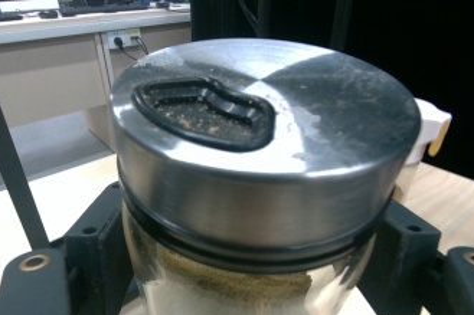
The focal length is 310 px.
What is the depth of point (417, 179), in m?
0.39
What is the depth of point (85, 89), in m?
1.44
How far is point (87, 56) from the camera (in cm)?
138.1
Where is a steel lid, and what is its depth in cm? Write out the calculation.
Pixel: (260, 135)
Edge pixels: (117, 151), (409, 151)
Size in pixels = 409 - 117 = 292 px
True size ≈ 5.1 cm
Depth = focal length * true size / size in pixels = 310 * 5.1 / 292 = 5.4 cm
